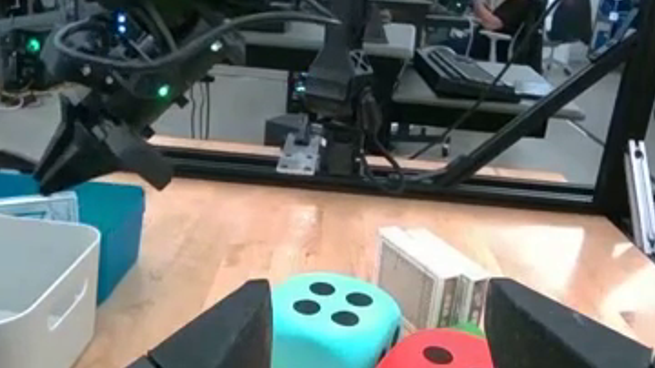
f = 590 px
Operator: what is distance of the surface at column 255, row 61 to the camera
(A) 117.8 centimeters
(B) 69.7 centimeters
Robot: A
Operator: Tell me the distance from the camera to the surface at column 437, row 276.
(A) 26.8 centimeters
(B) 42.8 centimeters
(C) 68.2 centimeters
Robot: B
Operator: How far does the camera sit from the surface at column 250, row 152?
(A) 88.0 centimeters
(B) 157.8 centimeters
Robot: A
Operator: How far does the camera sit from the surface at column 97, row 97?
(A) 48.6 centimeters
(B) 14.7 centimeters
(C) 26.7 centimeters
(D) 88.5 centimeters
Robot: A
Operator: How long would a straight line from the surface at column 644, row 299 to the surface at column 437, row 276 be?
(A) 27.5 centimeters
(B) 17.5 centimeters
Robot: A
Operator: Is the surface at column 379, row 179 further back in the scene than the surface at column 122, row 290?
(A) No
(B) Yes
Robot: B
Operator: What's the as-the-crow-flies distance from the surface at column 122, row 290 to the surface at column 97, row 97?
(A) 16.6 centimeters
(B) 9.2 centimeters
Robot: A
